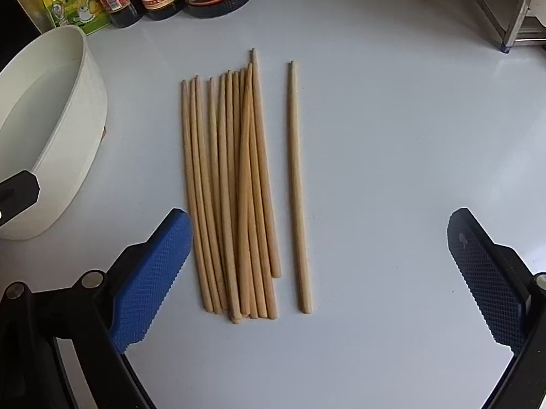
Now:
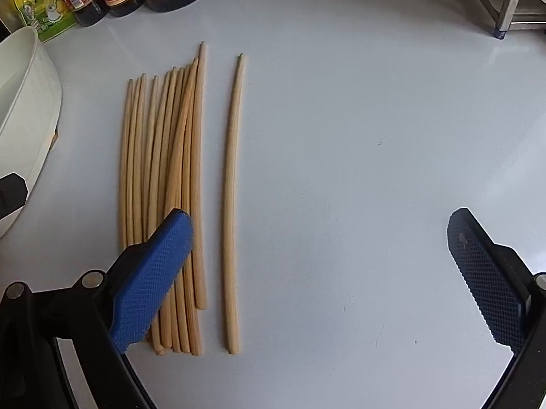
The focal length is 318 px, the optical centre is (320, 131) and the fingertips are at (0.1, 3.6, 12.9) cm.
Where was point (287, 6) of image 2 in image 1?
[325, 19]
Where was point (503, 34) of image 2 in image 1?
[508, 49]
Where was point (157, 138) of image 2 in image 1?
[221, 135]
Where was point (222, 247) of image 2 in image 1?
[293, 228]
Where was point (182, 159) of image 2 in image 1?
[249, 153]
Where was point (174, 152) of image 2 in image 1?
[242, 147]
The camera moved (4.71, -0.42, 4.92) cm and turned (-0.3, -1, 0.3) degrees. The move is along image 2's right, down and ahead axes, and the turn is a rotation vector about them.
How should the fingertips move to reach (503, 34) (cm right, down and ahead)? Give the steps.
Same point in image 1: (508, 49)
Lens distortion: too large to triangulate
Depth: about 25.5 cm
Right of the camera: about 17.4 cm
Down from the camera: about -9.2 cm
Offset = (right, down, depth) - fingertips = (17.4, -9.2, 25.5) - (0.1, 3.6, 12.9) = (17.3, -12.8, 12.6) cm
Between the fingers? no
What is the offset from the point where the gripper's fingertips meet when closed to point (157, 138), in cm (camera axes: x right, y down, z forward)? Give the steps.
Same point in image 1: (221, 135)
Lens distortion: too large to triangulate
Depth: about 23.3 cm
Right of the camera: about -13.2 cm
Down from the camera: about 0.6 cm
Offset = (right, down, depth) - fingertips = (-13.2, 0.6, 23.3) - (0.1, 3.6, 12.9) = (-13.3, -3.0, 10.4) cm
Between the fingers? no
